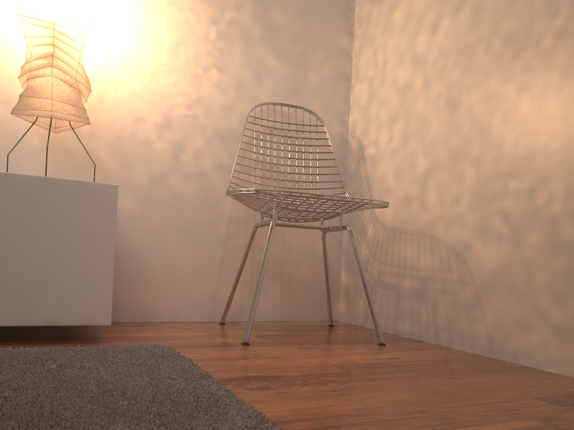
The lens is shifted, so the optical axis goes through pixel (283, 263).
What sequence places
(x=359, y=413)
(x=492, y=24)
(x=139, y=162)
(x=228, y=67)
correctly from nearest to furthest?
1. (x=359, y=413)
2. (x=492, y=24)
3. (x=139, y=162)
4. (x=228, y=67)

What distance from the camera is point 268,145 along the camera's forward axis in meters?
1.96

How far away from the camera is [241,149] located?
1.90 metres

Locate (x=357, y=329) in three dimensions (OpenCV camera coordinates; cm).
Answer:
(29, 26, 196)

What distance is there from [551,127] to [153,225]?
1.34m

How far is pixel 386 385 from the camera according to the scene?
1.06 m

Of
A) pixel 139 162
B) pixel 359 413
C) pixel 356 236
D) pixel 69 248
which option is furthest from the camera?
pixel 356 236

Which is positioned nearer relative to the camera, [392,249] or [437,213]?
[437,213]

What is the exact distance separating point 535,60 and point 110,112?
1.39m

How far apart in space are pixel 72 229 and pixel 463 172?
1.20 metres

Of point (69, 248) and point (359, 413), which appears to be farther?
point (69, 248)

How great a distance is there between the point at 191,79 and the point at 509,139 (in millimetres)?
1168

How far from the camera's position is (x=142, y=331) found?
1.63 m

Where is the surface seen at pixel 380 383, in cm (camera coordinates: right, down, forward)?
(21, 26, 108)

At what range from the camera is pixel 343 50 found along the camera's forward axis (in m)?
2.21

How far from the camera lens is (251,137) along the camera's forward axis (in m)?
1.93

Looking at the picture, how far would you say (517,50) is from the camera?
4.73ft

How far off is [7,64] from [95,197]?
27.3 inches

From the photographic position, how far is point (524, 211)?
140 centimetres

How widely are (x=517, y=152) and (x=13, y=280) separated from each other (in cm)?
142

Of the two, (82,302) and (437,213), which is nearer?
(82,302)

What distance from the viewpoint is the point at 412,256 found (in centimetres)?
181

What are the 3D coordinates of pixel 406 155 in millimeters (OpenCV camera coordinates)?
(464, -405, 1868)
